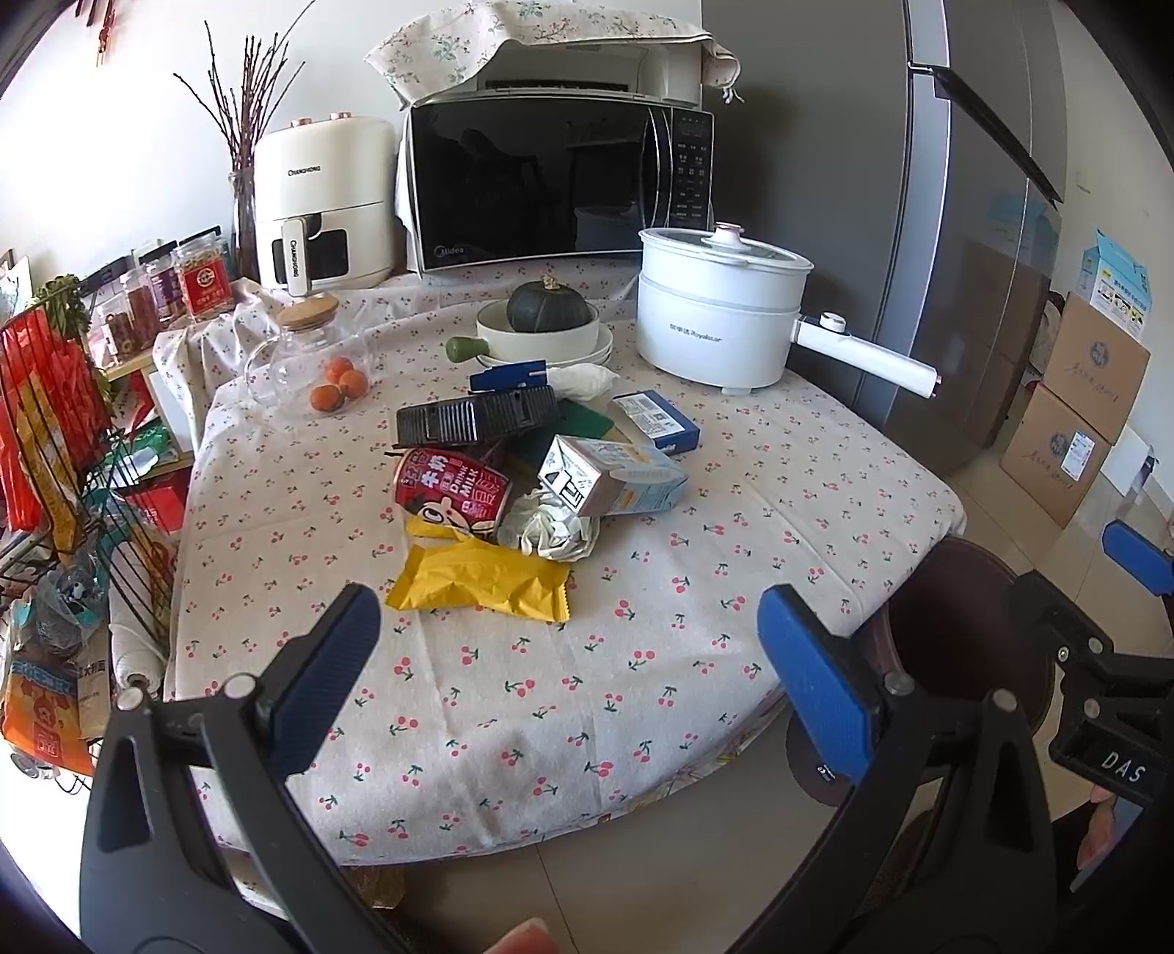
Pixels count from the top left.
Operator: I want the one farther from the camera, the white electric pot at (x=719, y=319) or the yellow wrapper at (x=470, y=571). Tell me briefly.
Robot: the white electric pot
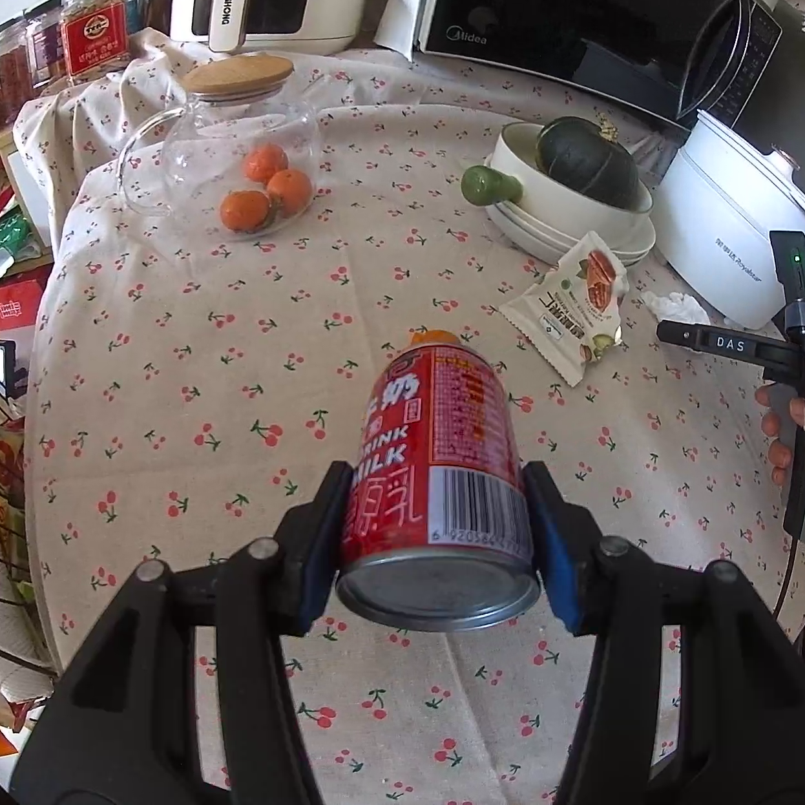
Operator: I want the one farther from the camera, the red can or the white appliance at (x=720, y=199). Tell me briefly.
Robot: the white appliance
